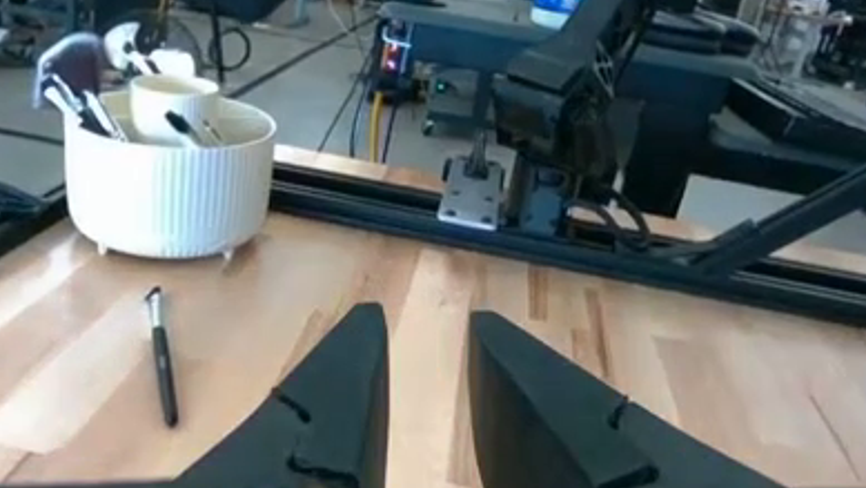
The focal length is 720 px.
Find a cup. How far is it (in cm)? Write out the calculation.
Position in the image: (190, 96)
Edges: (130, 110), (217, 110)
Span in the image = 217 - 130 = 87 px
True span ≈ 5.8 cm
Distance from the camera = focal length * true span / span in the image = 720 * 5.8 / 87 = 48.0 cm
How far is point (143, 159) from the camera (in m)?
0.466
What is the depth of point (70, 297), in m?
0.452
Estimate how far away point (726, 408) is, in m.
0.438
